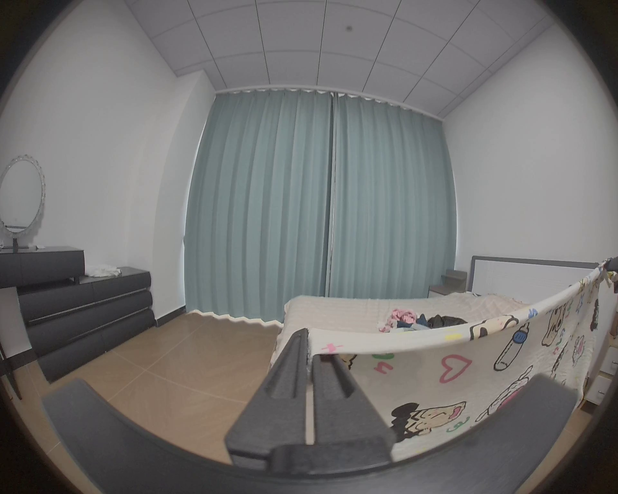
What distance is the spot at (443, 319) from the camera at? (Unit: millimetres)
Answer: Roughly 650 millimetres.
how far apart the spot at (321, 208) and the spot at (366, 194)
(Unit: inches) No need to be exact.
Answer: About 20 inches.
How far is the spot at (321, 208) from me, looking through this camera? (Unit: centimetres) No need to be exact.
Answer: I'd say 168 centimetres.
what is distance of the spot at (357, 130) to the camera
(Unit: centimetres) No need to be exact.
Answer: About 169 centimetres from the camera.
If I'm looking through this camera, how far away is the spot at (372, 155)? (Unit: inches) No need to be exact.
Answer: It's 67 inches away.
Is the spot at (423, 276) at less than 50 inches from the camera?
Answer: no
